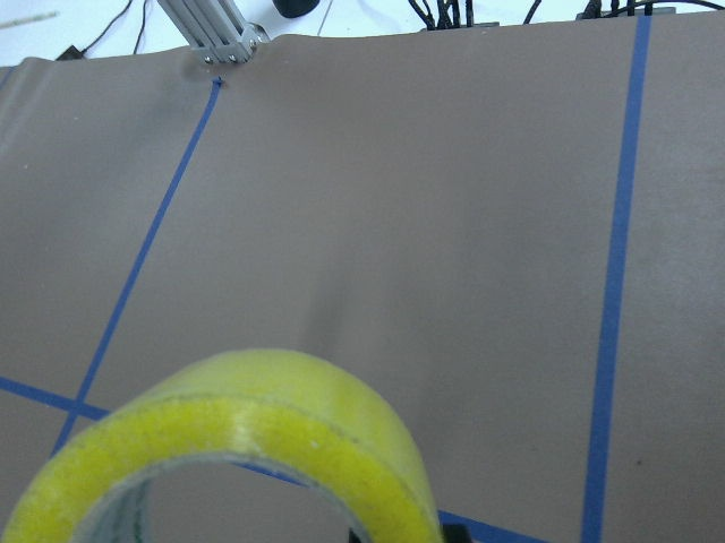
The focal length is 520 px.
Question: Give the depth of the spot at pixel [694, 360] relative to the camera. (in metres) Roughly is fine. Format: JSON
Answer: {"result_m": 0.30}

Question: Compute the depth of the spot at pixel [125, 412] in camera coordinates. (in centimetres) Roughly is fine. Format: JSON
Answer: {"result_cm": 10}

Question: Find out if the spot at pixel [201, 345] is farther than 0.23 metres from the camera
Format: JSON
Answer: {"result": true}

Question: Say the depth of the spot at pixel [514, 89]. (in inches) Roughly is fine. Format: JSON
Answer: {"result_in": 17}

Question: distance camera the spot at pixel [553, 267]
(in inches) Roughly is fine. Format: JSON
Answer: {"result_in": 14}

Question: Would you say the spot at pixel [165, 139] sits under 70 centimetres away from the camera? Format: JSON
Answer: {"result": true}

